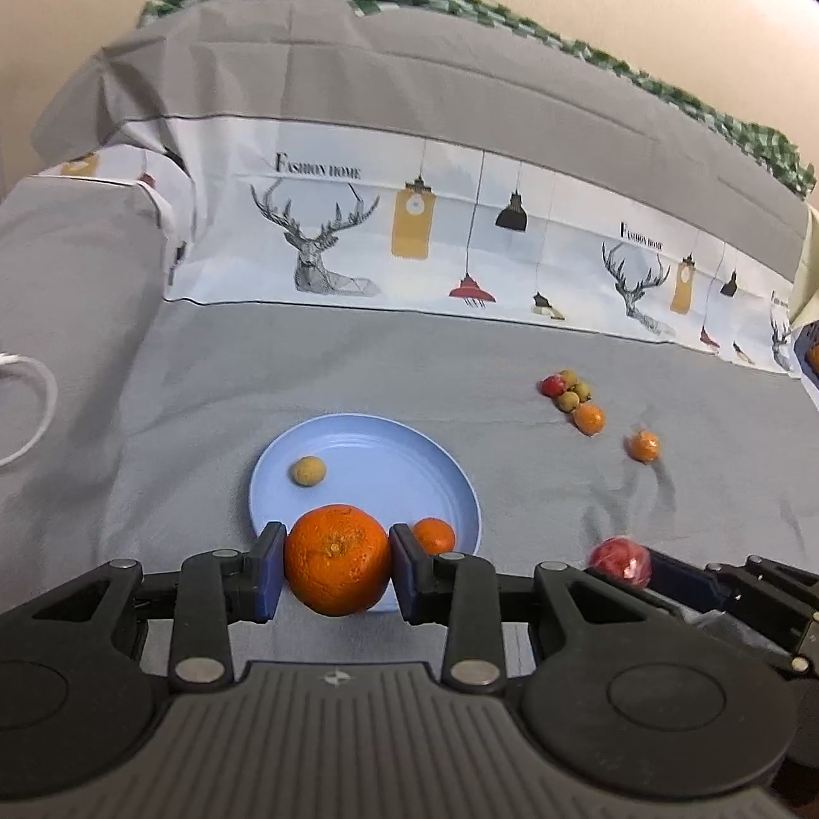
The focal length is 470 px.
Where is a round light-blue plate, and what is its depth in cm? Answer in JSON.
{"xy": [387, 470], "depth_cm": 43.0}
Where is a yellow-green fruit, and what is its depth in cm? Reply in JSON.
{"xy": [307, 470], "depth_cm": 40.0}
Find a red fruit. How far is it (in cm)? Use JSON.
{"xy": [622, 558], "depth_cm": 16.9}
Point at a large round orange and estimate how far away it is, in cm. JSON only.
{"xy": [338, 547], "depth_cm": 12.8}
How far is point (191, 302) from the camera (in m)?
0.583
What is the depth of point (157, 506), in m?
0.365
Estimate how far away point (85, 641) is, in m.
0.061
